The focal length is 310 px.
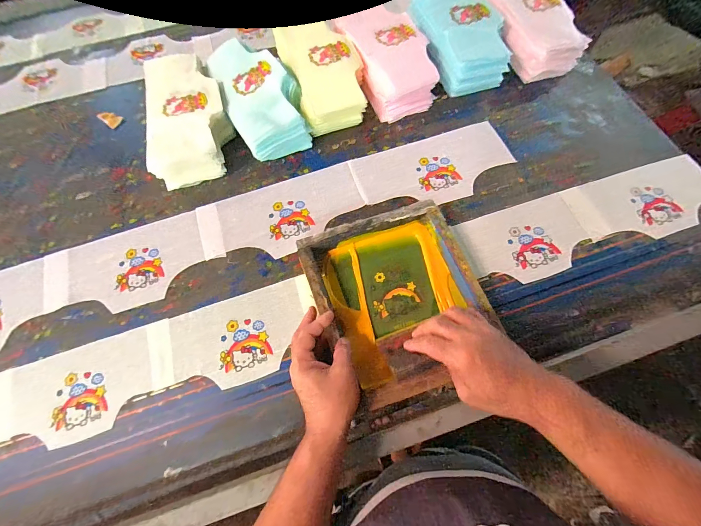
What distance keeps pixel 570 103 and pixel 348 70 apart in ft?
1.589

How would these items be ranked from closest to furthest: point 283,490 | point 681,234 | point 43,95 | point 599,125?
1. point 283,490
2. point 681,234
3. point 599,125
4. point 43,95

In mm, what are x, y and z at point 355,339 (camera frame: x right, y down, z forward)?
(7, 119, 484)

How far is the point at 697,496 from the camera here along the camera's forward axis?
26.9 centimetres

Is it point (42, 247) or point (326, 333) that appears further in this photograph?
point (42, 247)

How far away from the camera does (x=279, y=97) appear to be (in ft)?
1.917

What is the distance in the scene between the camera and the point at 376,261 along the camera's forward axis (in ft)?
1.760

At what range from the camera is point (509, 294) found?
50.8cm

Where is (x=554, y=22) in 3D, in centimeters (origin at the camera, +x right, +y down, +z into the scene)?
(43.0, -50.8, 65.3)

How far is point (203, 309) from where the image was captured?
0.513 m

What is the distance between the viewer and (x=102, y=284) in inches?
20.89

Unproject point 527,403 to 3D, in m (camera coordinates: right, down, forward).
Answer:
(0.186, 0.147, 0.325)

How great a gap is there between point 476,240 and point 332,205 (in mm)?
267

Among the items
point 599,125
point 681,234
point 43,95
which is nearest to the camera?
point 681,234

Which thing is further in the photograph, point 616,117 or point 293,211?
point 616,117

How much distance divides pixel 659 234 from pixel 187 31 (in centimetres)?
112.5

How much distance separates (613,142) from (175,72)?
885mm

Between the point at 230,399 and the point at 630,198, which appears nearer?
the point at 230,399

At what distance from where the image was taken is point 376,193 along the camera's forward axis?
58.9 centimetres

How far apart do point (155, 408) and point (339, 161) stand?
52.6 cm

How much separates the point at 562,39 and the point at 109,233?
0.972m

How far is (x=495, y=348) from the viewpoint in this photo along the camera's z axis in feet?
1.141

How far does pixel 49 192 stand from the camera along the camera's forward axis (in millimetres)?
605
